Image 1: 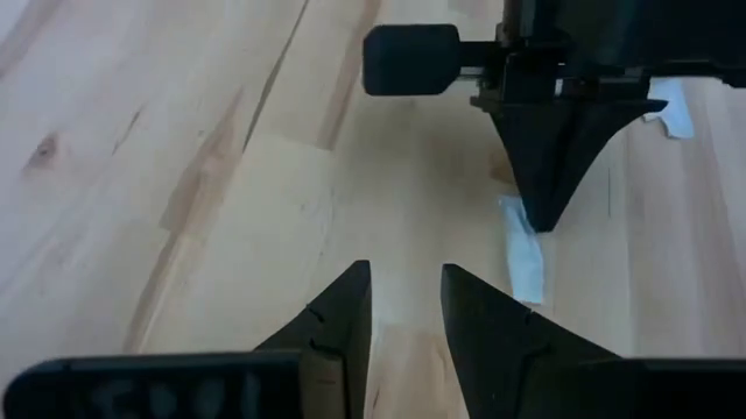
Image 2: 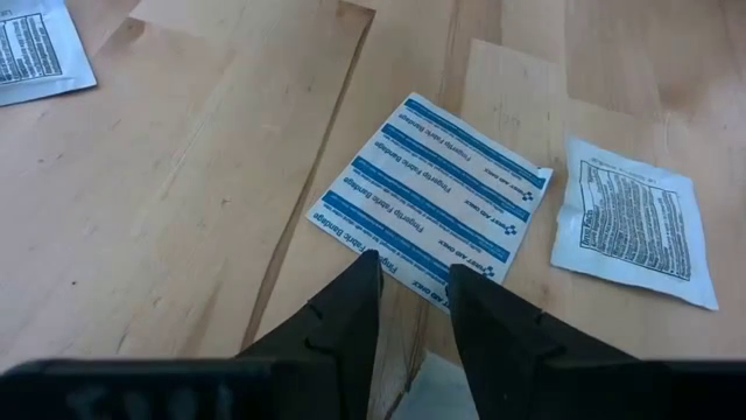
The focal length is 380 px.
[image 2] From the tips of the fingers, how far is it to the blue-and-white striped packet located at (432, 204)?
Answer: 38 millimeters
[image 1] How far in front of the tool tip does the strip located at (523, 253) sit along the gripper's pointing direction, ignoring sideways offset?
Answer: 85 millimeters
